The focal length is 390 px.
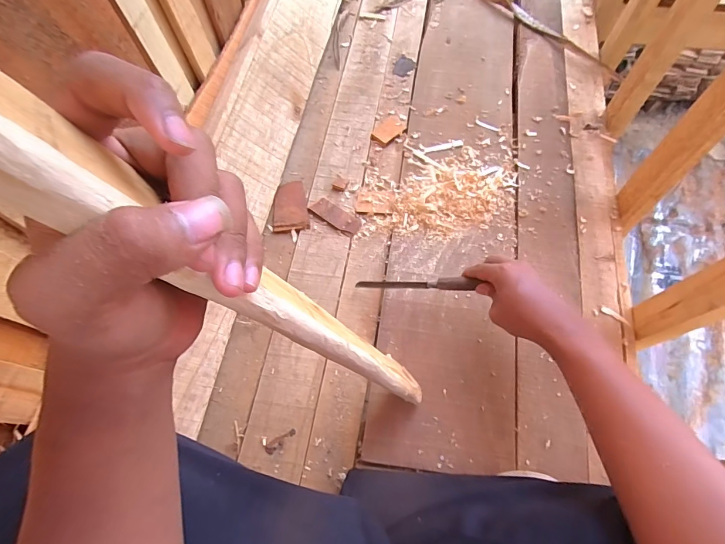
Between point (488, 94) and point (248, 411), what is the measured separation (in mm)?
716

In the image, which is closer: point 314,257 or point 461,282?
point 461,282

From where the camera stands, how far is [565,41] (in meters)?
0.802

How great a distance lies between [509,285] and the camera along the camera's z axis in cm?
43.6

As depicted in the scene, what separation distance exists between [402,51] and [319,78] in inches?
7.51

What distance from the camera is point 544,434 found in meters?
0.505

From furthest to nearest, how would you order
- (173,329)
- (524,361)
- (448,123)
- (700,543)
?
(448,123)
(524,361)
(700,543)
(173,329)

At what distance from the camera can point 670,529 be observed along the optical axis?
0.905ft

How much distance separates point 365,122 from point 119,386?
671 millimetres

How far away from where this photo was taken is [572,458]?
19.32 inches

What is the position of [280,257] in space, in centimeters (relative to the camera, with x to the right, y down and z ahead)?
(-13.2, -2.4, 62.3)

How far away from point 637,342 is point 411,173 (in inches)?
16.96

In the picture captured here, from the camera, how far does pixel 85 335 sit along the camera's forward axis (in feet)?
0.415

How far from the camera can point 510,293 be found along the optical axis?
1.418 ft

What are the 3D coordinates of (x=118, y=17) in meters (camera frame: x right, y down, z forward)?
(-0.296, -0.310, 0.469)

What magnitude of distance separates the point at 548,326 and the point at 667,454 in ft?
0.457

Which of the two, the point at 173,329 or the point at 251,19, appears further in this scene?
the point at 251,19

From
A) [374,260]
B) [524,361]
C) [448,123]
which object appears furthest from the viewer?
[448,123]

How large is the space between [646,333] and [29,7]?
811 millimetres

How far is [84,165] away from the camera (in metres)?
0.117

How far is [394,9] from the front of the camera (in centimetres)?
88.7

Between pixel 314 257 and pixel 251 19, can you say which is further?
pixel 251 19

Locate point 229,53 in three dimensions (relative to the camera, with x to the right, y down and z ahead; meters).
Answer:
(-0.245, -0.404, 0.711)
